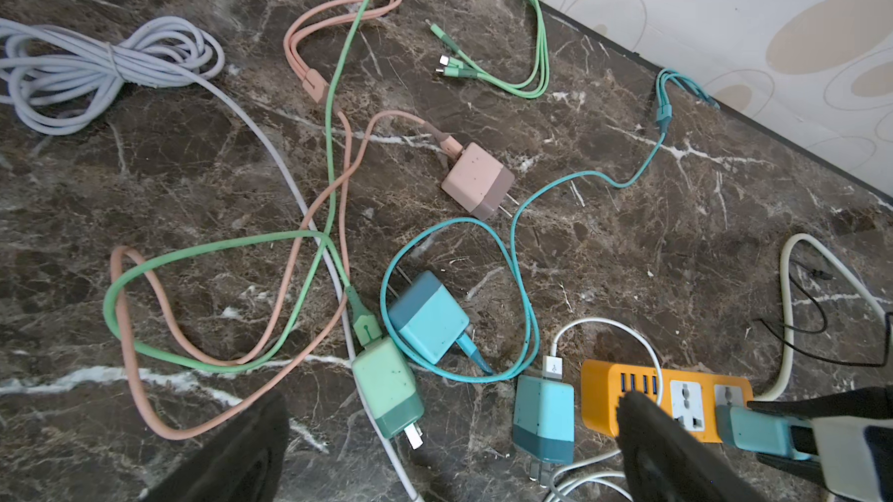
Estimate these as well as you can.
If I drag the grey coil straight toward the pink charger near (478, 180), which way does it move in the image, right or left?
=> right
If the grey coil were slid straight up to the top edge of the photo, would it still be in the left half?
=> yes
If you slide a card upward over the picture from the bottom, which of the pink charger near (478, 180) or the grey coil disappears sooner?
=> the pink charger
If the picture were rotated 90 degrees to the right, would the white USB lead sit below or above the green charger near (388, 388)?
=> below
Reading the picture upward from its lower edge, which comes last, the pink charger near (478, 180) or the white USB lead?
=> the pink charger
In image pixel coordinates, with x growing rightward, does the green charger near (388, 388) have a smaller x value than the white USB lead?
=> yes
